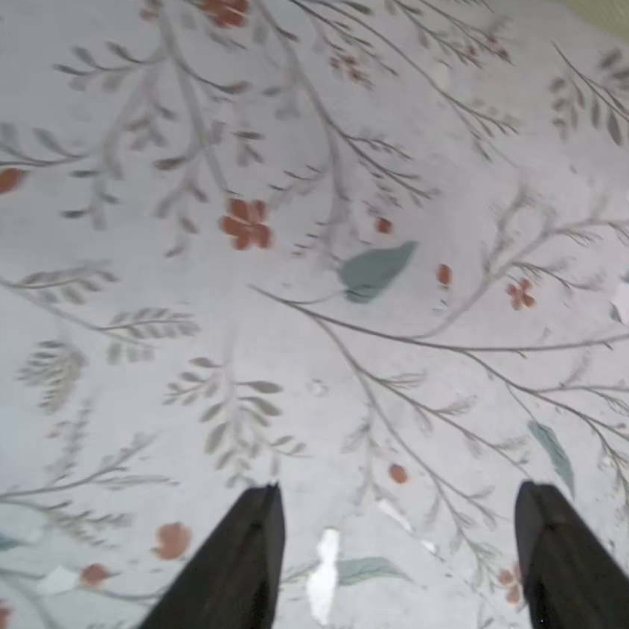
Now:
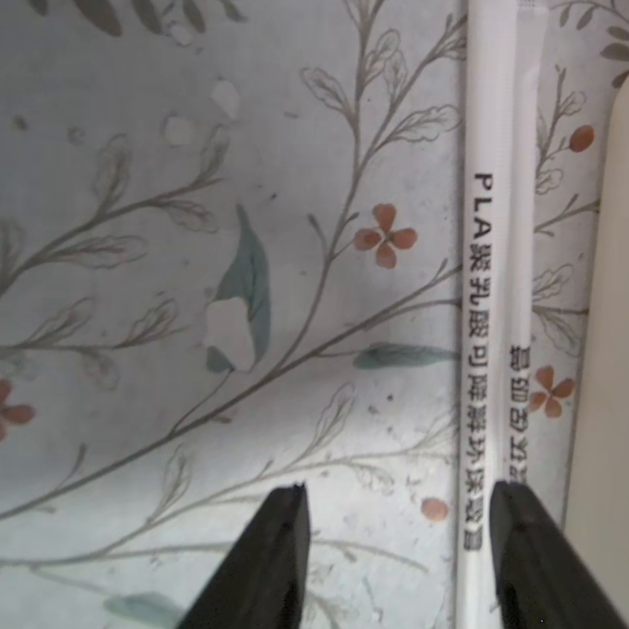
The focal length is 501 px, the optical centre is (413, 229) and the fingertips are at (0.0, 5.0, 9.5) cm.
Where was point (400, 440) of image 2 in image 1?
out of view
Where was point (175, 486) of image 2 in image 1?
[577, 372]
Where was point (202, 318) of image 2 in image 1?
[614, 288]
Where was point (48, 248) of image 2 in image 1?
[564, 227]
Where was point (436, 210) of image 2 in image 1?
out of view
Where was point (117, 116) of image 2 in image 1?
[609, 178]
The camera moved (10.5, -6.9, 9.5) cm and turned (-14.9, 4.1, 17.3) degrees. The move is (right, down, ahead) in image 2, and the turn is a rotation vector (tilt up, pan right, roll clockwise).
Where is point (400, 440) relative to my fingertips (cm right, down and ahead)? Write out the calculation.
Same point in image 1: out of view, so can't triangulate
Depth by eye ≈ 11.9 cm
Right of the camera ≈ -0.3 cm
Down from the camera ≈ 4.7 cm
From the fingertips = (right, down, depth) − fingertips = (-0.3, 4.7, 11.9) − (0.0, 5.0, 9.5) = (-0.3, -0.3, 2.4) cm
Between the fingers? no
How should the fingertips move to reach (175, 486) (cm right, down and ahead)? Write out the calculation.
Same point in image 1: (577, 372)
Lens distortion: small
Corrected for the turn = (577, 372) rotated by (14.9, -4.1, -17.3) degrees = (549, 192)
Shift in x = 549 − 175 = 374 px
Pixels from centre = 549 − 413 = 136 px
Depth = (focal length × move right − pixels from centre × move ahead) ÷ shift = (501 × 10.5 − 136 × 9.5) ÷ 374 = (5260.5 − 1292) ÷ 374 = 3968.5 ÷ 374 = 10.6 cm
Right of the camera ≈ -5.0 cm
Down from the camera ≈ 5.1 cm
From the fingertips = (right, down, depth) − fingertips = (-5.0, 5.1, 10.6) − (0.0, 5.0, 9.5) = (-5.0, 0.1, 1.1) cm
Between the fingers? no
